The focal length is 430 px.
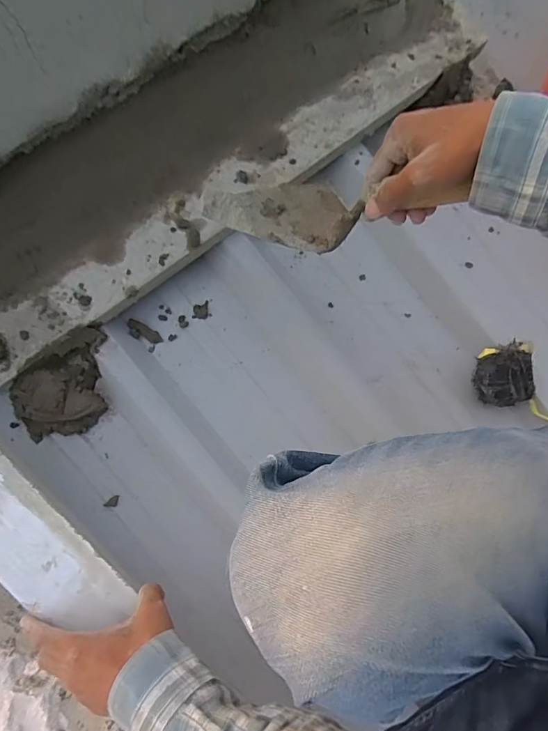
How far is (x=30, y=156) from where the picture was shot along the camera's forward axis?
0.570 m

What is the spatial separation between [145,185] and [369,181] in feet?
0.952

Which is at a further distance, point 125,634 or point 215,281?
point 215,281

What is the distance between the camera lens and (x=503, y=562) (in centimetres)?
19.3

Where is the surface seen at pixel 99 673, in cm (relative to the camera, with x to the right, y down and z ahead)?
(-13.9, 24.6, 31.9)

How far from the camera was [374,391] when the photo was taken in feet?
1.956

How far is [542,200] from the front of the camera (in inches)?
13.51

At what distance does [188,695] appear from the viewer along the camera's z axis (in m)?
0.293

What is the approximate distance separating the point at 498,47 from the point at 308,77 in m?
0.351

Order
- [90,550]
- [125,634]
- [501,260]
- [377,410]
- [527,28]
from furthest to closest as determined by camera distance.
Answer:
[527,28]
[501,260]
[377,410]
[90,550]
[125,634]

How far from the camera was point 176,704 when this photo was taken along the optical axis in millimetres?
288

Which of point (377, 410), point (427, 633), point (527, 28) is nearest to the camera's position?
point (427, 633)

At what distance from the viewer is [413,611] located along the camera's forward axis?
0.536ft

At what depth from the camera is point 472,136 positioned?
1.169 ft

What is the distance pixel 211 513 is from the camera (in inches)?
21.59

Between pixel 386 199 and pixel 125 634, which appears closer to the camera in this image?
pixel 125 634

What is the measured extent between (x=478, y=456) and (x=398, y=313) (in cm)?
42.2

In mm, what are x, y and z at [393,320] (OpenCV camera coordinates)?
(176, -60, 632)

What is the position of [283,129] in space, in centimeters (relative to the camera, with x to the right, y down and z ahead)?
(1.5, -29.7, 60.9)

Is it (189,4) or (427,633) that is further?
(189,4)

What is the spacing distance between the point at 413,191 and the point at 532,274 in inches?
14.58

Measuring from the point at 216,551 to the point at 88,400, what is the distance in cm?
25.0

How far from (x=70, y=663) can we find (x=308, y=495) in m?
0.286
